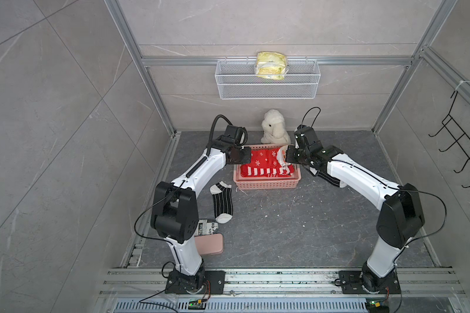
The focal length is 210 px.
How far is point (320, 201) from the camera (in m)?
0.953
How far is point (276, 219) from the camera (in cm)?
89.9
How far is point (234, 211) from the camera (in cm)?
92.5
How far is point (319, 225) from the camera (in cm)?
88.6
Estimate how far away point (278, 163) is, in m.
0.915
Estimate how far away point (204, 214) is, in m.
0.921
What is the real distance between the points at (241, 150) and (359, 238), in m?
0.586
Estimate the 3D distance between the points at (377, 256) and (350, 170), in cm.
26.1
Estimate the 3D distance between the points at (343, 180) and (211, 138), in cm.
40.2
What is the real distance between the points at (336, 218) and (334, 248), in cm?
12.5
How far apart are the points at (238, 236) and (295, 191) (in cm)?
31.6
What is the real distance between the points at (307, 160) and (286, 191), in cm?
35.5
